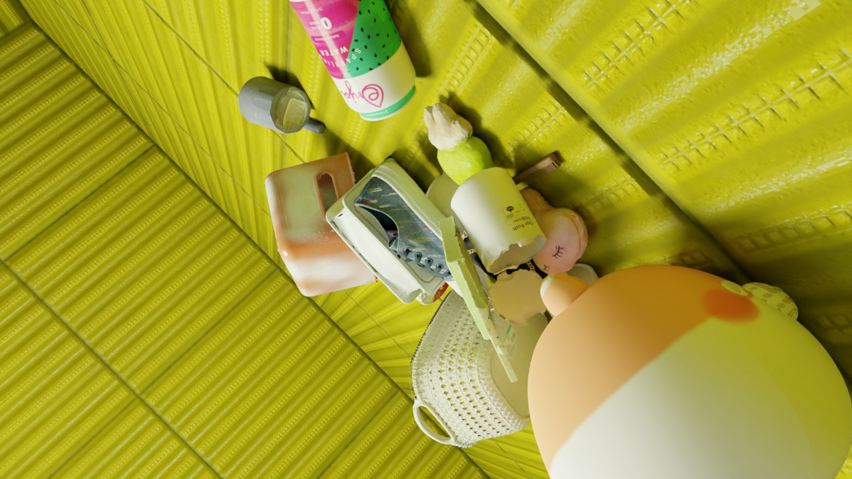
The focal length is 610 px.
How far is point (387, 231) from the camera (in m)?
0.890
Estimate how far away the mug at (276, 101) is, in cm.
105.3
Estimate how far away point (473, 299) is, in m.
0.703
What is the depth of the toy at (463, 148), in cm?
72.6
